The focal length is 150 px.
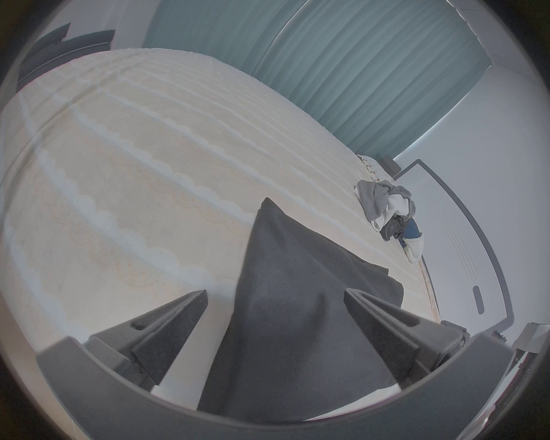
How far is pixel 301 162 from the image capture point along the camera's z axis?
31.5 cm

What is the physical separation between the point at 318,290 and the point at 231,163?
184 millimetres

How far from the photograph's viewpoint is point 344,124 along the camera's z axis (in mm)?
1260

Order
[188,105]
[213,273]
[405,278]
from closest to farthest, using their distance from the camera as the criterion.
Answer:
1. [213,273]
2. [188,105]
3. [405,278]

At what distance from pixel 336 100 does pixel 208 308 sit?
5.551 feet

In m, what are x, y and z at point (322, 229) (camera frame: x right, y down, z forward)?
(0.074, 0.015, 0.220)

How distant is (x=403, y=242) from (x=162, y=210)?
0.786 metres

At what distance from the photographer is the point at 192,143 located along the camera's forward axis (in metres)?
0.165

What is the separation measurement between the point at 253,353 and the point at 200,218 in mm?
117

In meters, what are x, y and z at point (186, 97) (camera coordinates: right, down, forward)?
(-0.172, -0.241, 0.215)

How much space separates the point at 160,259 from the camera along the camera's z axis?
0.090 metres

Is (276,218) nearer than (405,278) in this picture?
Yes

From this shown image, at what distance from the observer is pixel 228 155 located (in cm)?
19.1

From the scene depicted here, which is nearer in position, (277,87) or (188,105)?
(188,105)

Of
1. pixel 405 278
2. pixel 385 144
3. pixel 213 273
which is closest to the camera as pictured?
pixel 213 273

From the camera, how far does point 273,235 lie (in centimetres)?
14.7

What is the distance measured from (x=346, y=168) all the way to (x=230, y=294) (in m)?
0.651

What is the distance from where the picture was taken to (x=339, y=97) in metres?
1.078

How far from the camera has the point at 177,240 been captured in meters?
0.104

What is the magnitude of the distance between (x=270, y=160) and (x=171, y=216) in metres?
0.185

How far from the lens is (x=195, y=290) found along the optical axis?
0.303 ft

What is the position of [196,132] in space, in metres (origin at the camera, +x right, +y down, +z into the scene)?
(-0.110, -0.125, 0.180)

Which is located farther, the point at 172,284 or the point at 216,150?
the point at 216,150
